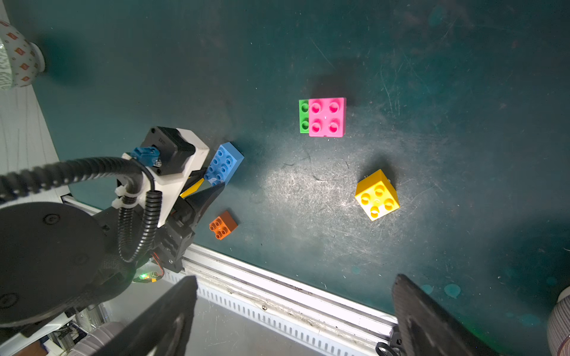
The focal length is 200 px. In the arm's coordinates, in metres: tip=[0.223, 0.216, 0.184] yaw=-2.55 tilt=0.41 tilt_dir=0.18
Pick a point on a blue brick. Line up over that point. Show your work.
Blue brick: pixel (228, 157)
Going straight down, the gripper lands at: (343, 176)
Error right in the image ≈ -0.154 m
Error up in the image ≈ 0.015 m
Image right, in the arm's axes = (cos(yaw), sin(yaw)) = (cos(-2.55), sin(-2.55)) = (-0.830, -0.558)
Image up, in the arm's axes = (-sin(yaw), cos(yaw)) = (0.558, -0.830)
Move = error right * image right + error up * image up = -0.154 * (-0.830, -0.558) + 0.015 * (0.558, -0.830) = (0.136, 0.073) m
New position = tip + move = (0.223, 0.216) + (0.136, 0.073) = (0.359, 0.289) m
Distance to move = sqrt(0.136^2 + 0.073^2) = 0.154 m
Lined up to begin with (within 0.02 m)? 0.154 >= 0.02, so no
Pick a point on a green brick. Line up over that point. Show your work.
Green brick: pixel (301, 125)
Going straight down, the gripper lands at: (343, 176)
Error right in the image ≈ -0.041 m
Error up in the image ≈ 0.060 m
Image right, in the arm's axes = (cos(yaw), sin(yaw)) = (cos(-2.55), sin(-2.55)) = (-0.830, -0.558)
Image up, in the arm's axes = (-sin(yaw), cos(yaw)) = (0.558, -0.830)
Move = error right * image right + error up * image up = -0.041 * (-0.830, -0.558) + 0.060 * (0.558, -0.830) = (0.068, -0.027) m
New position = tip + move = (0.223, 0.216) + (0.068, -0.027) = (0.291, 0.189) m
Distance to move = sqrt(0.068^2 + (-0.027)^2) = 0.073 m
Lined up to begin with (within 0.02 m)? 0.073 >= 0.02, so no
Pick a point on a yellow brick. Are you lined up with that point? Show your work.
Yellow brick: pixel (377, 195)
Going straight down, the gripper lands at: (343, 176)
Error right in the image ≈ 0.039 m
Error up in the image ≈ -0.002 m
Image right, in the arm's axes = (cos(yaw), sin(yaw)) = (cos(-2.55), sin(-2.55)) = (-0.830, -0.558)
Image up, in the arm's axes = (-sin(yaw), cos(yaw)) = (0.558, -0.830)
Move = error right * image right + error up * image up = 0.039 * (-0.830, -0.558) + (-0.002) * (0.558, -0.830) = (-0.033, -0.020) m
New position = tip + move = (0.223, 0.216) + (-0.033, -0.020) = (0.190, 0.196) m
Distance to move = sqrt((-0.033)^2 + (-0.020)^2) = 0.039 m
Lined up (within 0.02 m)? 0.039 >= 0.02, so no
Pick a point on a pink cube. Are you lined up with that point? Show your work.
Pink cube: pixel (327, 110)
Going straight down, the gripper lands at: (343, 176)
Error right in the image ≈ -0.012 m
Error up in the image ≈ 0.074 m
Image right, in the arm's axes = (cos(yaw), sin(yaw)) = (cos(-2.55), sin(-2.55)) = (-0.830, -0.558)
Image up, in the arm's axes = (-sin(yaw), cos(yaw)) = (0.558, -0.830)
Move = error right * image right + error up * image up = -0.012 * (-0.830, -0.558) + 0.074 * (0.558, -0.830) = (0.051, -0.055) m
New position = tip + move = (0.223, 0.216) + (0.051, -0.055) = (0.274, 0.161) m
Distance to move = sqrt(0.051^2 + (-0.055)^2) = 0.075 m
Lined up (within 0.02 m)? 0.075 >= 0.02, so no
